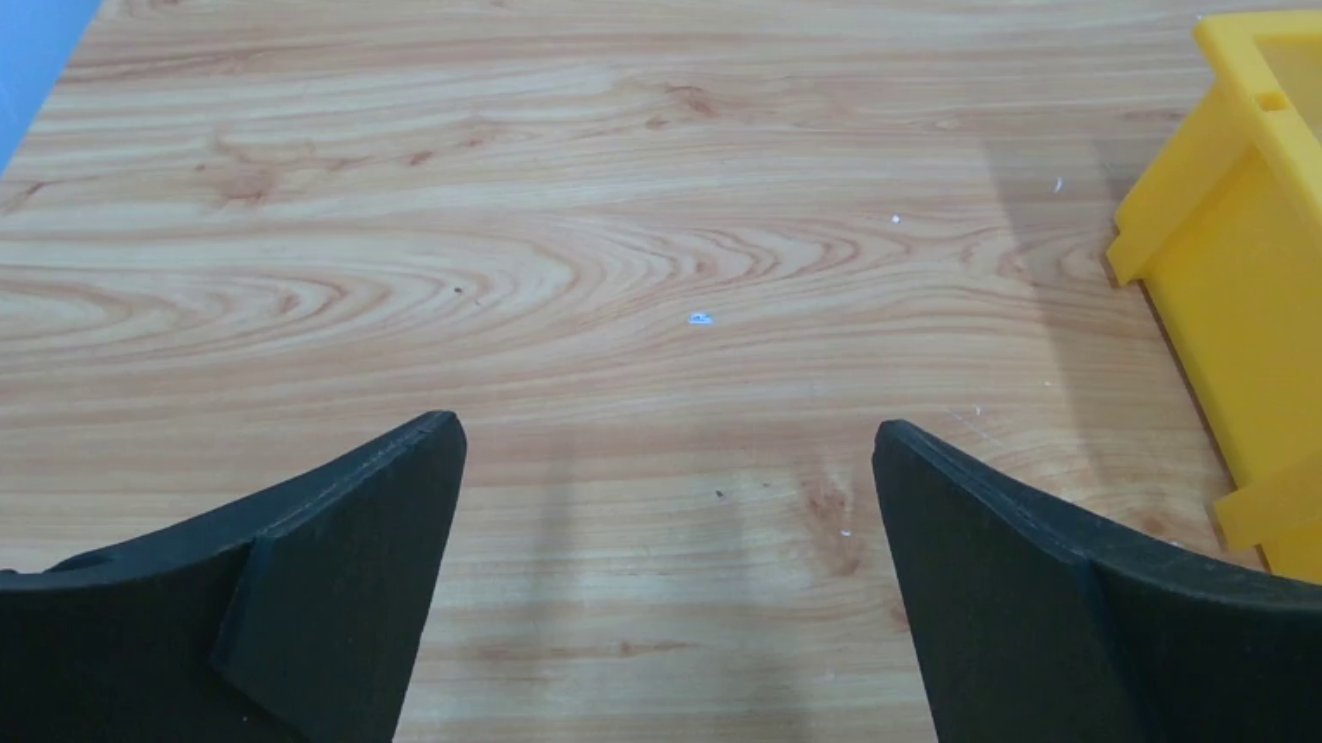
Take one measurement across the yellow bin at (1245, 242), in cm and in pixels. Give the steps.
Real size ≈ 14.3 cm
Edge pixels: (1244, 14), (1244, 545)
Size in pixels = 545 - 14 = 531 px
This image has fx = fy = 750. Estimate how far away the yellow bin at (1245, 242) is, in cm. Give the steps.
Distance from the camera = focal length * real size / size in pixels = 750 * 14.3 / 531 = 20.2 cm
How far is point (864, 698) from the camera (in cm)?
19.2
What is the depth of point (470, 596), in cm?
21.0
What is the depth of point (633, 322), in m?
0.254
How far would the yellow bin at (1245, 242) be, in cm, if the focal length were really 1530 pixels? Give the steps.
Distance from the camera = focal length * real size / size in pixels = 1530 * 14.3 / 531 = 41.2 cm
